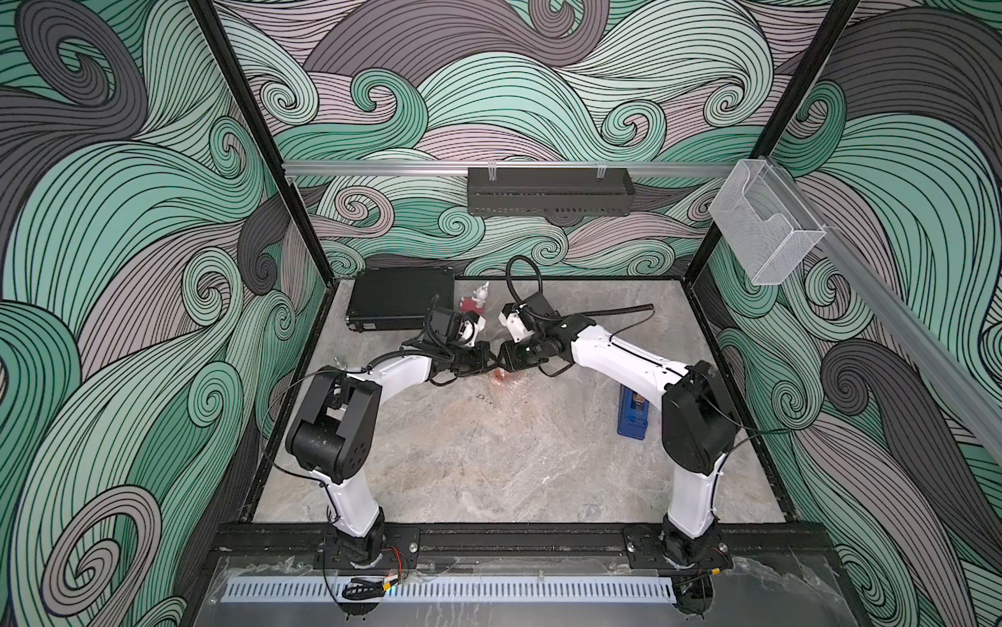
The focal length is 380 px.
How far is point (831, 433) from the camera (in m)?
0.76
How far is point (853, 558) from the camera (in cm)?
71.2
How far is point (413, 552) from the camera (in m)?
0.74
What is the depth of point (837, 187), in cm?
74.6
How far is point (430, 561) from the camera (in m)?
0.73
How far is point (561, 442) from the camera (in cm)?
89.4
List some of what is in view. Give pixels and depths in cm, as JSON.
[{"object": "white slotted cable duct", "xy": [235, 589], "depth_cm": 70.9}, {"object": "black base rail", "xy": [237, 547], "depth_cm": 76.1}, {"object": "black hard case", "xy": [378, 301], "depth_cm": 116.3}]
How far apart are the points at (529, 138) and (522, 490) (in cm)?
82.0
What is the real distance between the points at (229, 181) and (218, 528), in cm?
72.2
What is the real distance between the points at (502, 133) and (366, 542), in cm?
88.7
